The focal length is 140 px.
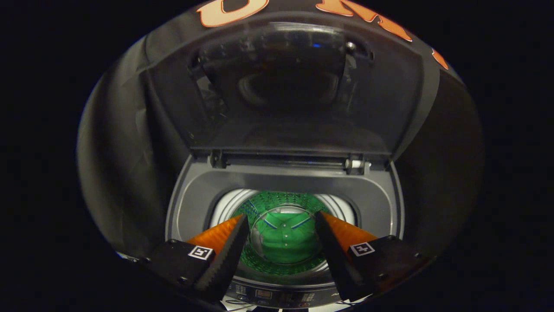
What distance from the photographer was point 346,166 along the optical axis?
0.765ft

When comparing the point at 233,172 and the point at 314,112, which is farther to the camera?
the point at 233,172

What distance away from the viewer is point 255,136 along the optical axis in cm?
23.4

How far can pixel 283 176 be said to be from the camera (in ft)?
0.790

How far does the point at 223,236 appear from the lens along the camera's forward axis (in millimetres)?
96

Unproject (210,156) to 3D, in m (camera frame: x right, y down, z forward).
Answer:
(-0.145, -0.007, 0.261)

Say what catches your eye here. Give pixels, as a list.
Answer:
- green polo shirt (285, 238)

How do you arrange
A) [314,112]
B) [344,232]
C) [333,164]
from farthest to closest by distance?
1. [333,164]
2. [314,112]
3. [344,232]

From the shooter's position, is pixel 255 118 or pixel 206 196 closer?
pixel 255 118

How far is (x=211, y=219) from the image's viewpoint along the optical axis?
25.7 cm

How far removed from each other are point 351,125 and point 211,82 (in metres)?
0.228

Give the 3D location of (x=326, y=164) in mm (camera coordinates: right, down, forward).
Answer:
(84, 11, 246)

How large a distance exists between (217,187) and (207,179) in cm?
3.6

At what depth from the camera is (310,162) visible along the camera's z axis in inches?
9.83

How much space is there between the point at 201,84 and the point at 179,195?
0.825 ft

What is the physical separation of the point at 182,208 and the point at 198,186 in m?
0.066

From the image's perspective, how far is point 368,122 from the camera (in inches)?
7.14

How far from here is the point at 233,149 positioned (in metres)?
0.263
